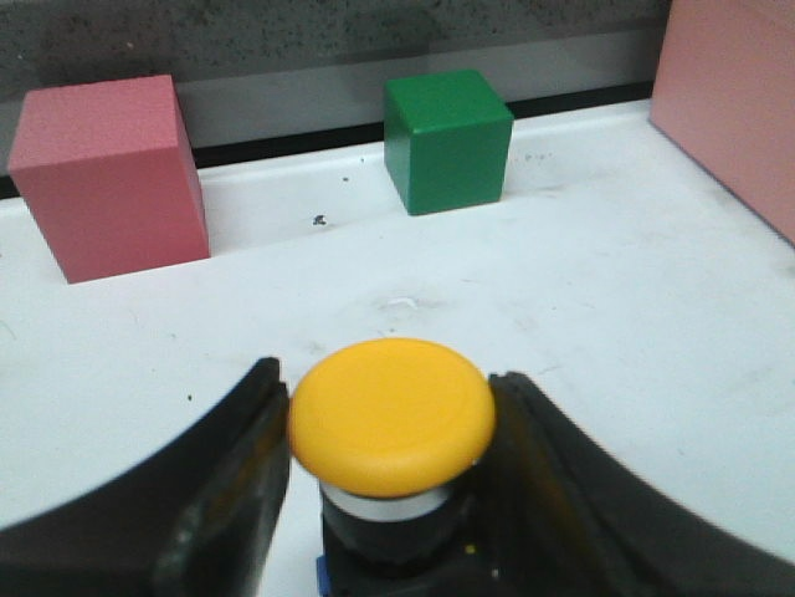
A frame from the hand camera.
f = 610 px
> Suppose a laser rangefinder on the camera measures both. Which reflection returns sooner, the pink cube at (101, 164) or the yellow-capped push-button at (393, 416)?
the yellow-capped push-button
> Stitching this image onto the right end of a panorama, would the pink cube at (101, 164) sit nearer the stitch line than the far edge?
yes
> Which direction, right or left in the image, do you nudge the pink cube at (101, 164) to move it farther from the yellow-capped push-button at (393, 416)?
left
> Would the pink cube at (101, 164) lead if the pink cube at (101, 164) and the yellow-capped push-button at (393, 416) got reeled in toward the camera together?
no
